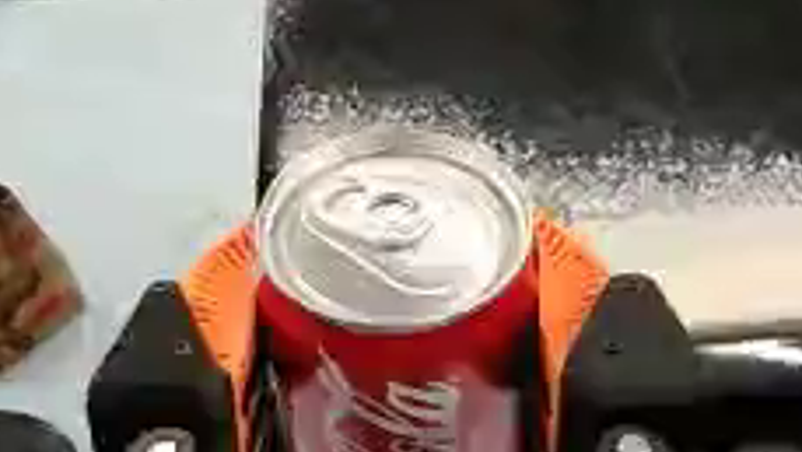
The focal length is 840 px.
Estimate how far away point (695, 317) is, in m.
0.275
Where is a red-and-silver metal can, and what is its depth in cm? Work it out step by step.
Position in the image: (393, 233)
Edges: (274, 367), (516, 367)
Size in pixels = 516 - 274 = 242 px
Actual size ~ 4.7 cm
Depth = focal length * actual size / size in pixels = 840 * 4.7 / 242 = 16.3 cm
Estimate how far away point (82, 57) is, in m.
1.761
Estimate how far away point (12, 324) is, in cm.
113.8
